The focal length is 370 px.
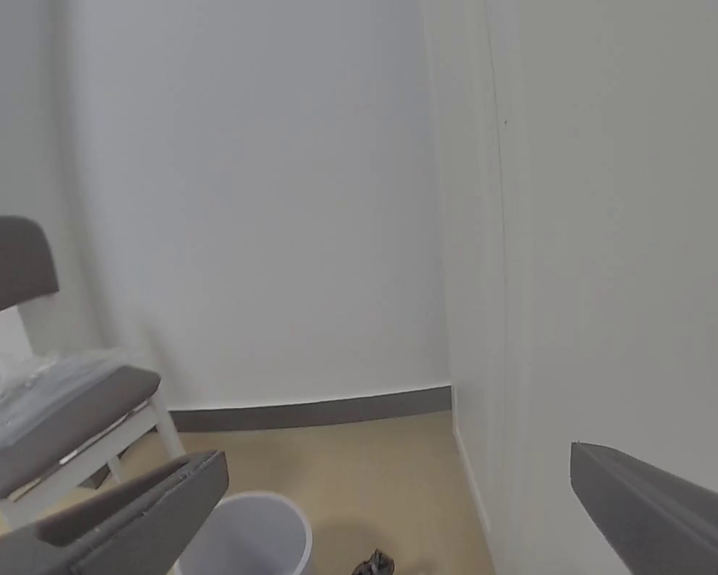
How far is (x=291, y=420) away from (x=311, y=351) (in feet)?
0.87

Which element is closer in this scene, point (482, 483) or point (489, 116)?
point (489, 116)

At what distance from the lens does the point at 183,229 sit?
3.189ft

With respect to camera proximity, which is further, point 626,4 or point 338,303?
point 338,303

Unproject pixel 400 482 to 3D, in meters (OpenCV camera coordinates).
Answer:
(0.099, 0.499, 0.889)

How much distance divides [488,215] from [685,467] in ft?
1.08

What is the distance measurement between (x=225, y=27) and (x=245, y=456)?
1183mm

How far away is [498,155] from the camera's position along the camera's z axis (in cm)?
34.6

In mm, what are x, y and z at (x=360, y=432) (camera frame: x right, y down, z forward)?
(-1, 442, 1100)

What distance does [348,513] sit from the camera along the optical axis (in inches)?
32.31

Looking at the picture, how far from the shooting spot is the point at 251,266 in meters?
1.00

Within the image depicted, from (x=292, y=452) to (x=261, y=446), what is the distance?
0.366 feet

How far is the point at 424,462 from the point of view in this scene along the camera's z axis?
3.092 feet

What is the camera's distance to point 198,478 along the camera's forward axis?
7.7cm

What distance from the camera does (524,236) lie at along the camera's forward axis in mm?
308

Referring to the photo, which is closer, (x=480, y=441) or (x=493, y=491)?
(x=493, y=491)

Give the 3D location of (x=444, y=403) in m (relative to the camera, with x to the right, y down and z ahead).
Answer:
(0.260, 0.359, 1.108)

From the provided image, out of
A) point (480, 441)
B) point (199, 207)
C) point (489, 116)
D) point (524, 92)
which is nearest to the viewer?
point (524, 92)

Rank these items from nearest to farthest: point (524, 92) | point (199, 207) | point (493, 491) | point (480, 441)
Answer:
point (524, 92), point (493, 491), point (480, 441), point (199, 207)

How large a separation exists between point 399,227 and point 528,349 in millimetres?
658

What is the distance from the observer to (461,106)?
17.75 inches

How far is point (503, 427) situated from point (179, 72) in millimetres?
1064

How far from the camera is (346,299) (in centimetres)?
101.8
